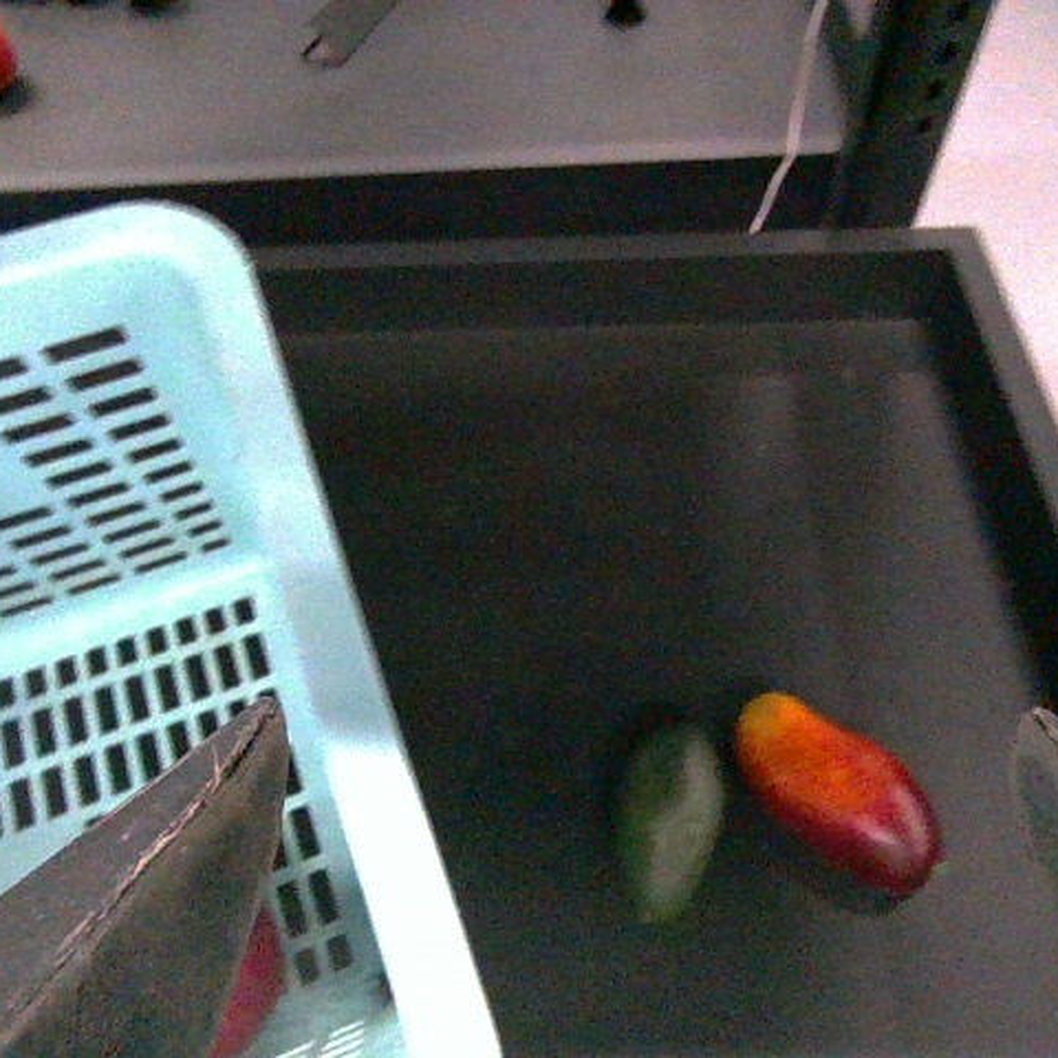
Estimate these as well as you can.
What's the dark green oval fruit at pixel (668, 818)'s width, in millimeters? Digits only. 56
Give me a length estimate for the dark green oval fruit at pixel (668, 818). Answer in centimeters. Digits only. 9.7
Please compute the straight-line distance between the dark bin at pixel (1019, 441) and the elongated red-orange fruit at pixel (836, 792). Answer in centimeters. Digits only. 26.7
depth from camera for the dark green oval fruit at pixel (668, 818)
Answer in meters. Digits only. 0.449
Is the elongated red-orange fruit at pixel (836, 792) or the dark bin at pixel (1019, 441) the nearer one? elongated red-orange fruit
